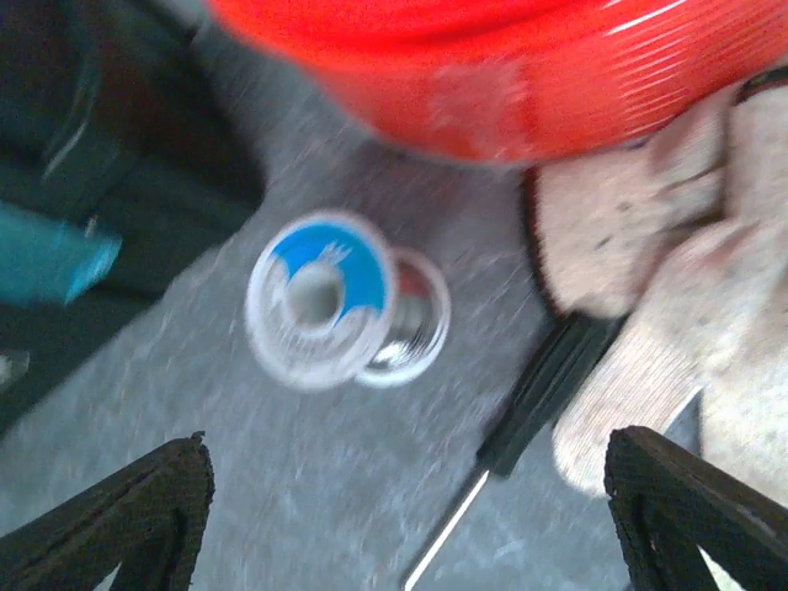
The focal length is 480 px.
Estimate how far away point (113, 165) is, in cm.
18.1
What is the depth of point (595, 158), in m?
0.188
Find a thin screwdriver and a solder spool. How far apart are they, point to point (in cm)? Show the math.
Thin screwdriver: at (573, 350), depth: about 17.8 cm
Solder spool: at (346, 307), depth: about 16.9 cm
Difference across the image: about 8.5 cm
Depth difference = 17.8 - 16.9 = 0.9 cm
Distance = sqrt(difference across the image^2 + depth difference^2) = sqrt(8.5^2 + 0.9^2) = 8.5 cm
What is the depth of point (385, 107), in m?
0.188
